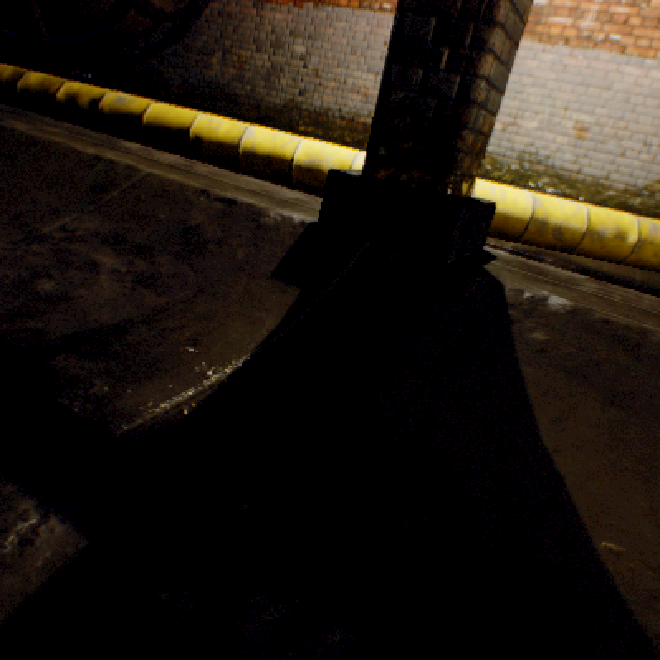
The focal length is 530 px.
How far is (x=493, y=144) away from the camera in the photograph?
22.0 ft

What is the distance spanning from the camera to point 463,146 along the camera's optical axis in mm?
2139

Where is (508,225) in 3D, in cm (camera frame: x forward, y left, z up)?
(419, -142, 83)

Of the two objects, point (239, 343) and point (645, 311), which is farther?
point (645, 311)

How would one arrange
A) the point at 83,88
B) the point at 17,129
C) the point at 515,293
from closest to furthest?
the point at 515,293, the point at 17,129, the point at 83,88

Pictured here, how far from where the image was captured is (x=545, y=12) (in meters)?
6.10

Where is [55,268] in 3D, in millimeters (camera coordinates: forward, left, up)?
(2016, 1036, 232)

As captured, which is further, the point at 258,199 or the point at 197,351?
the point at 258,199

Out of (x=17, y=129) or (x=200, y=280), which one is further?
(x=17, y=129)

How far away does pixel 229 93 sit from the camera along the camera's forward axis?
836 centimetres

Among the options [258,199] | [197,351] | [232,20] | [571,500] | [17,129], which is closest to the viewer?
[571,500]

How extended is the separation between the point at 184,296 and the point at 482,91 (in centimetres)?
140

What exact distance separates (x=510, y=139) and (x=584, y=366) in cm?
569

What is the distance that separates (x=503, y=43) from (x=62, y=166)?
86.0 inches

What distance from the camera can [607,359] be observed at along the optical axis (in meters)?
1.71

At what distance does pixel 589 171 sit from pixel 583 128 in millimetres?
501

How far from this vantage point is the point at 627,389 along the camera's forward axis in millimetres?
1631

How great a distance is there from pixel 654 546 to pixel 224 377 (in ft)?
3.83

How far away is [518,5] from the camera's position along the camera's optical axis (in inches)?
82.6

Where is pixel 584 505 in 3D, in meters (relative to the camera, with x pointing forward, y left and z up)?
(1.28, -0.62, -0.43)

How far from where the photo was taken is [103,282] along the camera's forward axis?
197cm

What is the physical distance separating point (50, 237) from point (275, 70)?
6621 millimetres

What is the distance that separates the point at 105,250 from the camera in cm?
220
